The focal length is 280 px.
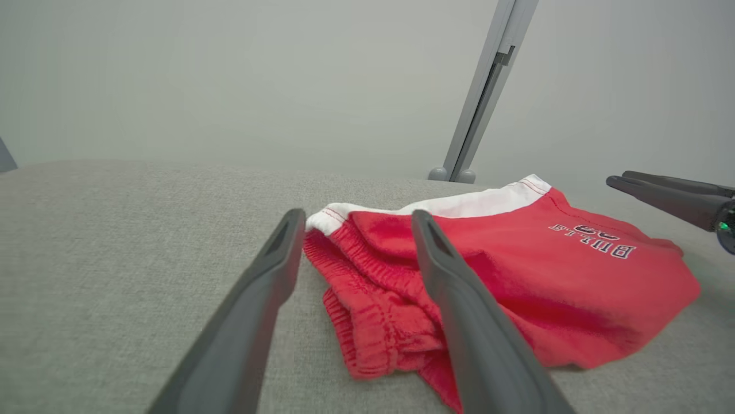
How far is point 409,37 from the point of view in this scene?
49.8 cm

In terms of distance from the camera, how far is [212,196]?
26.5 centimetres

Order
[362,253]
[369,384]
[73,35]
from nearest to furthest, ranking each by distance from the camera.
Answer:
[369,384] < [362,253] < [73,35]

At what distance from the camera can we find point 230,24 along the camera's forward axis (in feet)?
1.55

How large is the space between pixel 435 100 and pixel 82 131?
2.416 ft

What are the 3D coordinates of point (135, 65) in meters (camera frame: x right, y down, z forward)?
(-0.427, -0.241, 0.499)

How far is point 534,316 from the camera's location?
0.549 ft

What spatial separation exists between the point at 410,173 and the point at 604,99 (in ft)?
1.44

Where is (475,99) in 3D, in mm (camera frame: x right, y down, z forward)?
(220, -200, 572)

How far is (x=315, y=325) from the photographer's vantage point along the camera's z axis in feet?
0.55

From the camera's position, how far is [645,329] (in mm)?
161

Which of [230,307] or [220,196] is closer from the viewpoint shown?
[230,307]

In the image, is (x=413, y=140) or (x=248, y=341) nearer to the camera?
(x=248, y=341)

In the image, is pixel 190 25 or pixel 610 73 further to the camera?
pixel 610 73

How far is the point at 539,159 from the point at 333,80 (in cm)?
50.7

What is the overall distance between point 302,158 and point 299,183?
0.33m

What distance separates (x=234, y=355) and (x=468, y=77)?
0.60 m

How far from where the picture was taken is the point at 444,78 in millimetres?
542

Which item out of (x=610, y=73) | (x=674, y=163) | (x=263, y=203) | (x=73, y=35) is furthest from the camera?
(x=674, y=163)

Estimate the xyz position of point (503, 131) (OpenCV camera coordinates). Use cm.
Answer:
(29.7, -14.5, 61.6)

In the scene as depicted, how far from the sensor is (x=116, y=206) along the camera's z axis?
0.24m

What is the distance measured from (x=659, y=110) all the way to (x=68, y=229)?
0.99 m

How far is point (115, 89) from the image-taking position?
1.711 ft
